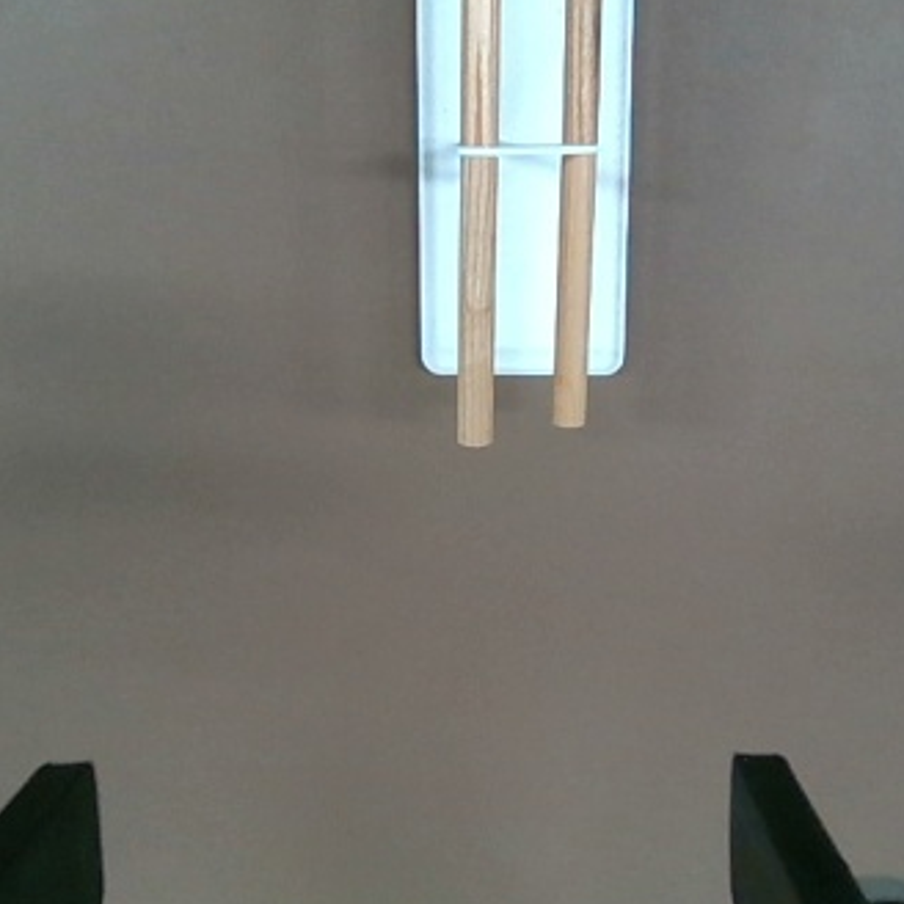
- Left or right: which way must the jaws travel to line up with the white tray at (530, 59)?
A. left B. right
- B. right
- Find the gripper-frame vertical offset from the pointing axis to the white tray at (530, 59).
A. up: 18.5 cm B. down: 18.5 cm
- A. up: 18.5 cm
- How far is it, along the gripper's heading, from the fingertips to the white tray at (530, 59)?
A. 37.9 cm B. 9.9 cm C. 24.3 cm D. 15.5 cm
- A. 37.9 cm
